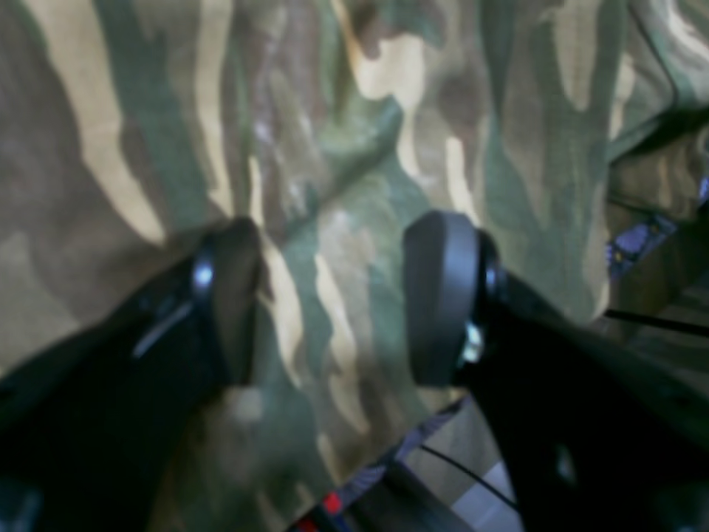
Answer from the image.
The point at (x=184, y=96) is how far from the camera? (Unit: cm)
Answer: 10.2 centimeters
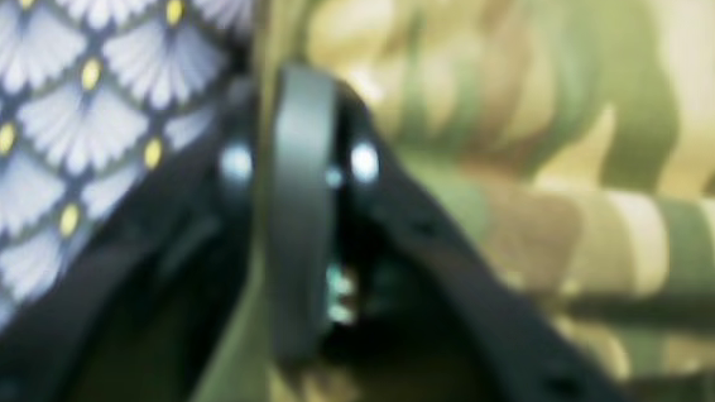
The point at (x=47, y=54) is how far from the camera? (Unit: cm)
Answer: 17.5 centimeters
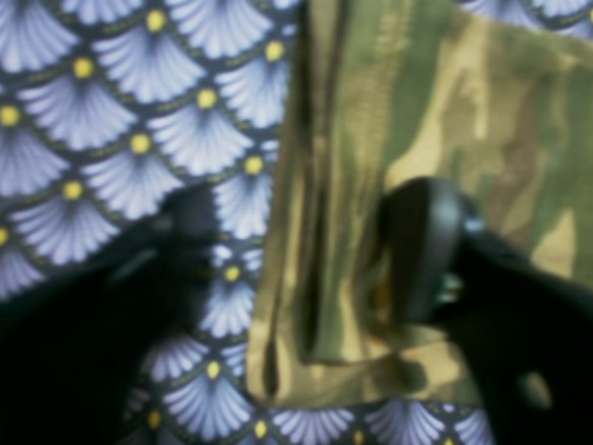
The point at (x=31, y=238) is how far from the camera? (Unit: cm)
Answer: 11.0 centimeters
